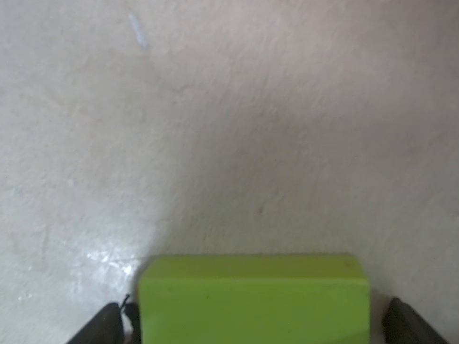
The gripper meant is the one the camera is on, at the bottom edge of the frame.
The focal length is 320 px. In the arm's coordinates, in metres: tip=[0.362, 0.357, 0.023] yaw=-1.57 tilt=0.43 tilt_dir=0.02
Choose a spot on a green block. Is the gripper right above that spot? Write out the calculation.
Green block: pixel (247, 321)
Spot straight below the gripper: (258, 330)
Error right in the picture ≈ -0.003 m
Error up in the picture ≈ 0.008 m
Picture right, in the arm's axes = (cos(yaw), sin(yaw)) = (cos(-1.57), sin(-1.57)) = (0.001, -1.000)
Picture up, in the arm's axes = (-sin(yaw), cos(yaw)) = (1.000, 0.001)
Move = error right × picture right + error up × picture up = -0.003 × (0.001, -1.000) + 0.008 × (1.000, 0.001) = (0.008, 0.003) m
Goal = tip + move = (0.362, 0.357) + (0.008, 0.003) = (0.370, 0.360) m
Distance to move = √(0.008² + 0.003²) = 0.009 m
Lined up (within 0.02 m)? 0.009 < 0.02, so yes
